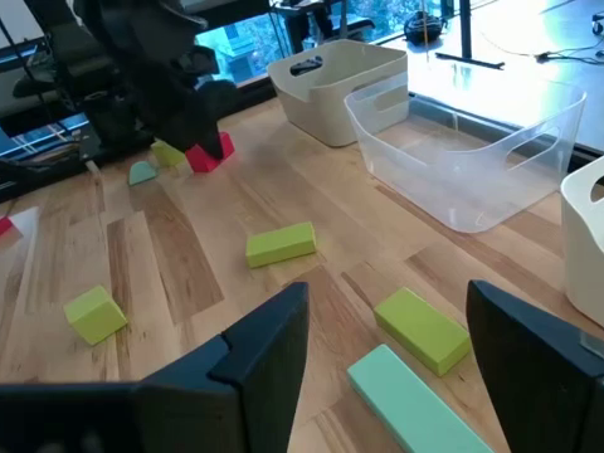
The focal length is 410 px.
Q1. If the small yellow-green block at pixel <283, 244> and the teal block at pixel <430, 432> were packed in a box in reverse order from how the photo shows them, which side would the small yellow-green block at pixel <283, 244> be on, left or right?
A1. Right.

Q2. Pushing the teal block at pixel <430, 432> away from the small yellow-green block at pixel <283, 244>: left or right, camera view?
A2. Right.

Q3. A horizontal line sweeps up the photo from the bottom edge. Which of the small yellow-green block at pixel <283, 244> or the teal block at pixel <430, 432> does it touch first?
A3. The teal block.

